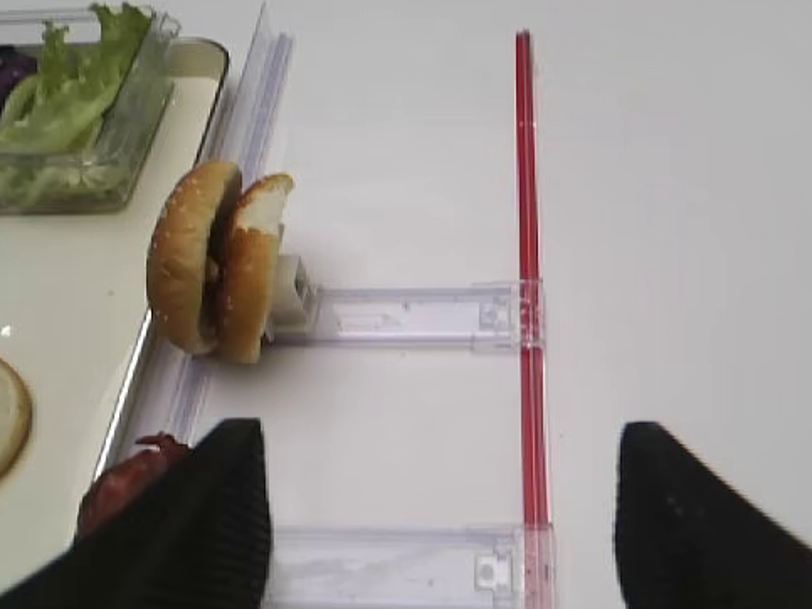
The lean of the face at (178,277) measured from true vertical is 35 deg.
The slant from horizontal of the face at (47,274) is 0 deg.
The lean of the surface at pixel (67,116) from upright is 74 deg.
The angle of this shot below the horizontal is 55 deg.
